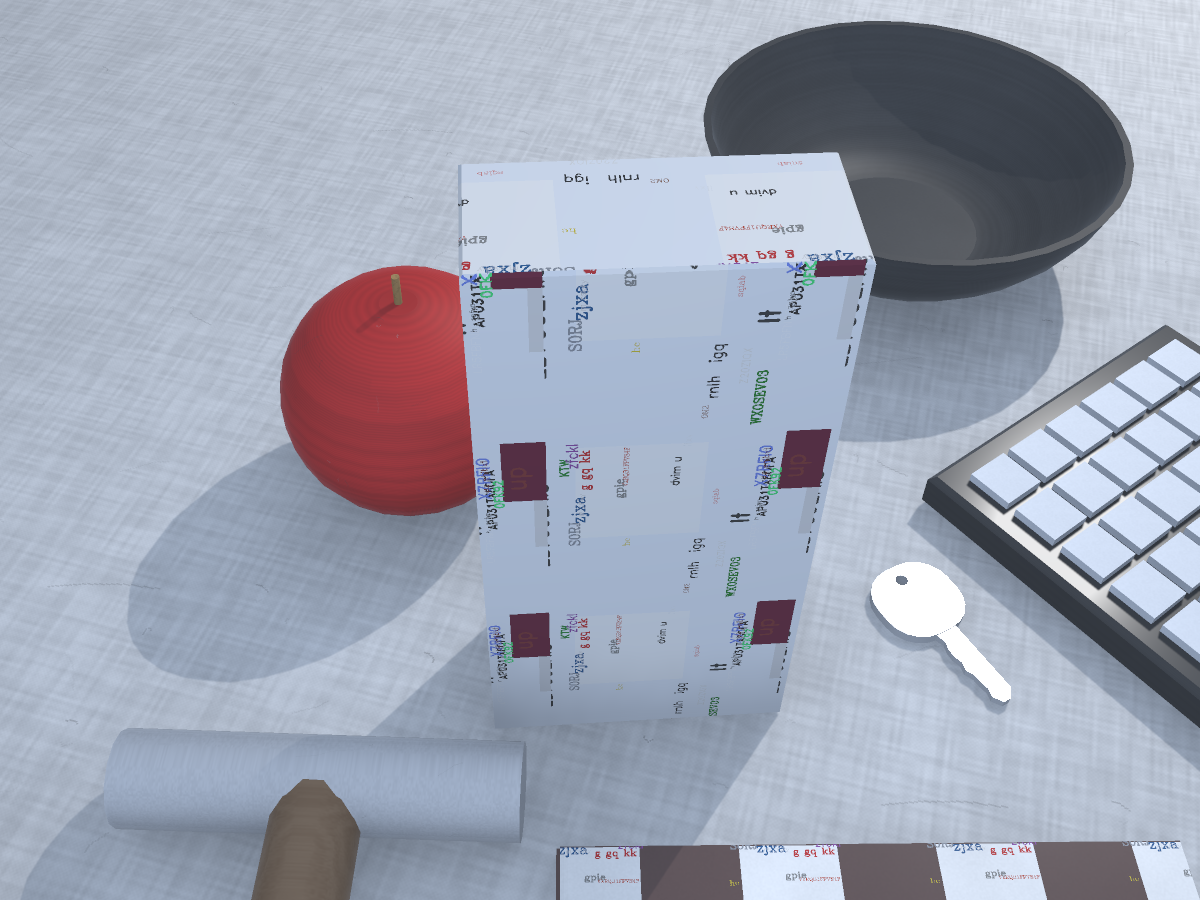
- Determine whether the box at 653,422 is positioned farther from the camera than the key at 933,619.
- no
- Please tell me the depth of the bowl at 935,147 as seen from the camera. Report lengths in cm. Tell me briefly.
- Along the camera's viewing axis, the bowl at 935,147 is 57.8 cm out.
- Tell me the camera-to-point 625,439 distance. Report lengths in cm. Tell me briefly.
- Looking through the camera, point 625,439 is about 30.3 cm away.
